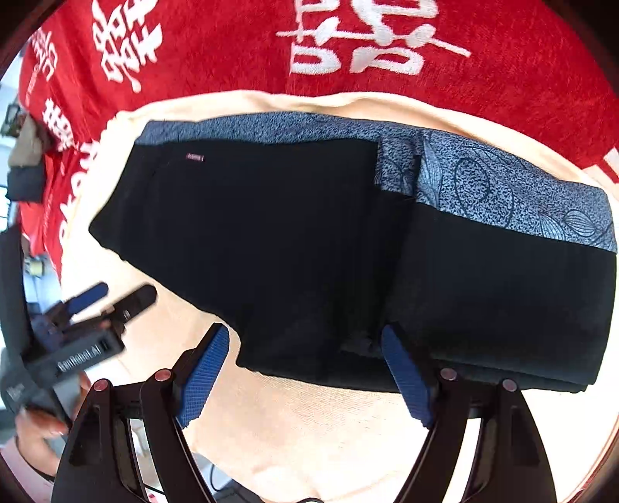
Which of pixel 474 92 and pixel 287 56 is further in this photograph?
pixel 287 56

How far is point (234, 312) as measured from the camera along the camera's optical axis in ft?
0.584

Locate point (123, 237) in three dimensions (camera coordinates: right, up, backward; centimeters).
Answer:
(-21.9, 3.1, -22.9)

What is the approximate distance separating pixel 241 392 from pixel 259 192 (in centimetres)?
16.4

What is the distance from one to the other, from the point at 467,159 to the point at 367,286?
0.362 ft

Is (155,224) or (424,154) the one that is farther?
(155,224)

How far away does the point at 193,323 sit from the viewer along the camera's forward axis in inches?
7.67

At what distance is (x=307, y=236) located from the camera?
0.169m

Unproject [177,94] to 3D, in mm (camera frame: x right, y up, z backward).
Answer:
(-169, 222, -226)

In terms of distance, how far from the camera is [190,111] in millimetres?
232

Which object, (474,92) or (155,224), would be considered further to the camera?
(155,224)

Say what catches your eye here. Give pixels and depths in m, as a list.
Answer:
- pants (309,252): 0.166 m

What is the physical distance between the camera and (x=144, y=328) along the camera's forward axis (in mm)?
218

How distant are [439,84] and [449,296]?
0.152m

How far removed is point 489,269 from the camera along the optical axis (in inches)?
4.82

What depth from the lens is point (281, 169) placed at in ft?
0.608

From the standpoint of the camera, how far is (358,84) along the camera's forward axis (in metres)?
0.156

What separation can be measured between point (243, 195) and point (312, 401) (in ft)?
0.561
